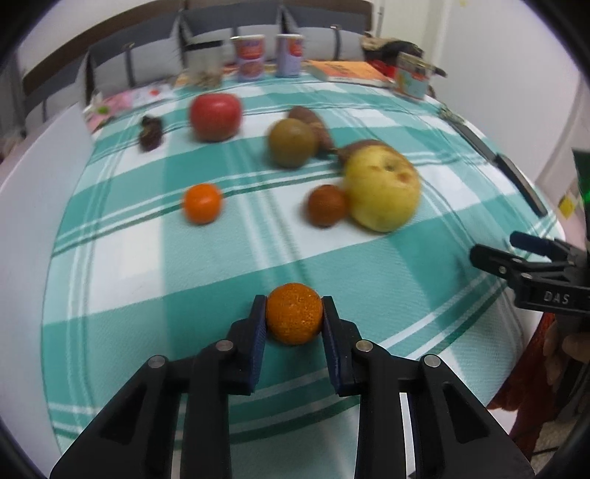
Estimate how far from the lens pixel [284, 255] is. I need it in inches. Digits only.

6.1

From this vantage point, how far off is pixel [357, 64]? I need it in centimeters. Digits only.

49.9

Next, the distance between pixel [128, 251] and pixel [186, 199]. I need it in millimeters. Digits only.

65

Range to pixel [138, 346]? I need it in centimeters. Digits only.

10.9

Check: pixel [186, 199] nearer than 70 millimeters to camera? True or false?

false

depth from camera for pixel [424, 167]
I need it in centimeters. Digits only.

23.9

